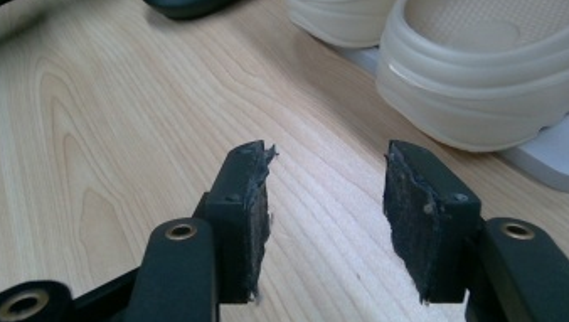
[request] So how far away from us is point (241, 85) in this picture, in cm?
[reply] About 25.3cm
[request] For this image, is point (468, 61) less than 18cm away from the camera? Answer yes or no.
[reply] Yes
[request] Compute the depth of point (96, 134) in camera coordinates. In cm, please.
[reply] About 25.4cm
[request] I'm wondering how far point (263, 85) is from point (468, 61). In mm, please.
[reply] About 141mm
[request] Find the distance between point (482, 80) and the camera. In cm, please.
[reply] About 14.0cm
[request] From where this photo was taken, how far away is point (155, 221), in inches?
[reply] About 8.0in
